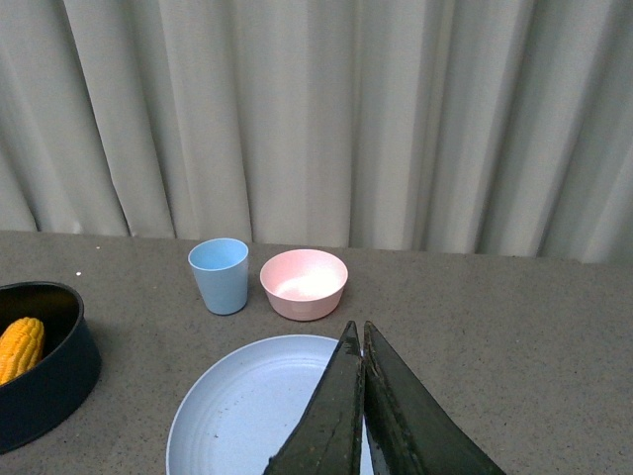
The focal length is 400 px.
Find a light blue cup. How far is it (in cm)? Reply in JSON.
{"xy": [229, 294], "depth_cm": 52.1}
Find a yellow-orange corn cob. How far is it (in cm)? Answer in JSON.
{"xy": [23, 338], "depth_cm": 44.3}
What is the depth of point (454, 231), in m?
0.684
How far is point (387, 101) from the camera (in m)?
0.581
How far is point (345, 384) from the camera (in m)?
0.076
